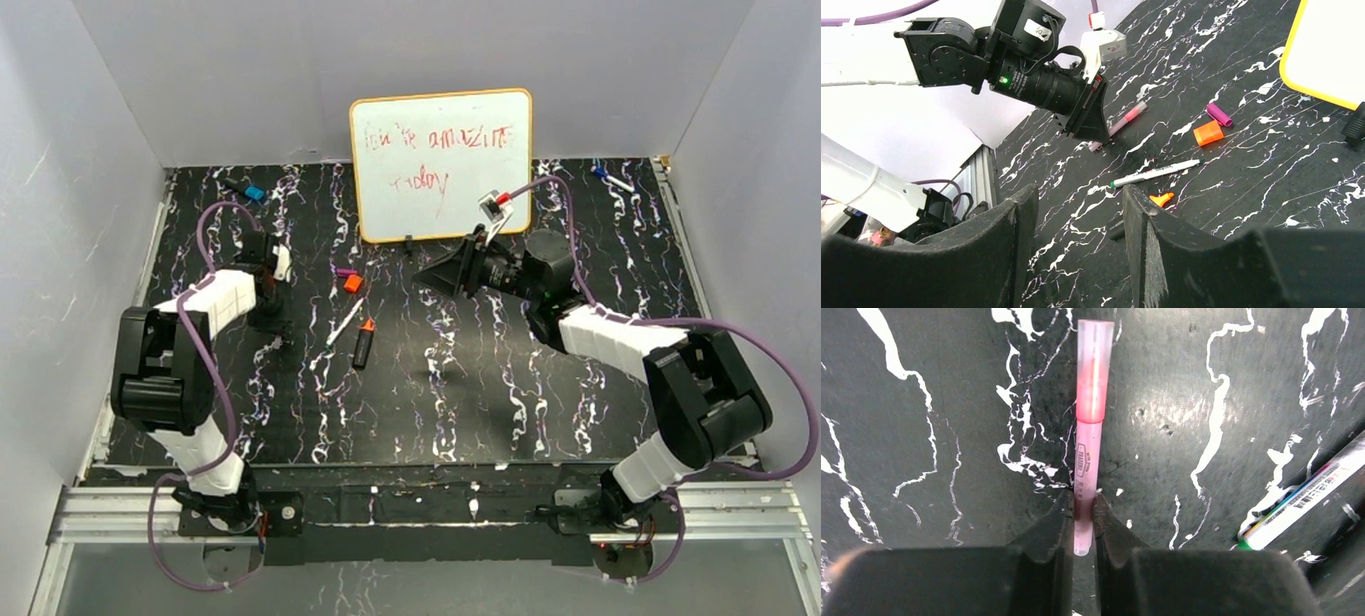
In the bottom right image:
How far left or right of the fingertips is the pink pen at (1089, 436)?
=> right by 0.3 centimeters
